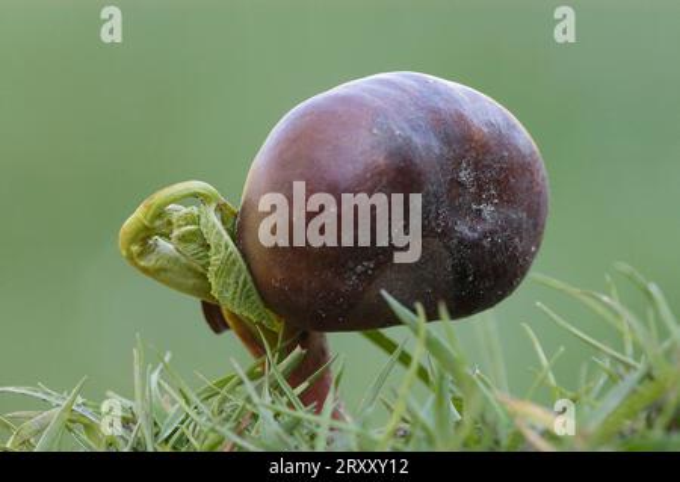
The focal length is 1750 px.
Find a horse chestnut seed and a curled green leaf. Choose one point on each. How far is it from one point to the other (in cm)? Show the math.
Horse chestnut seed: at (402, 160), depth ≈ 18.3 cm
Curled green leaf: at (194, 250), depth ≈ 19.4 cm
Gap across the image ≈ 2.5 cm
Depth gap = 19.4 - 18.3 = 1.1 cm
Total distance = sqrt(gap across the image^2 + depth gap^2) = sqrt(2.5^2 + 1.1^2) = 2.7 cm
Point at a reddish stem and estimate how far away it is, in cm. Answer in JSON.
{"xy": [289, 345], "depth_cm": 19.9}
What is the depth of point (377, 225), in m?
0.182
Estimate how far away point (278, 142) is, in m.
0.185
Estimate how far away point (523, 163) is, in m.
0.192
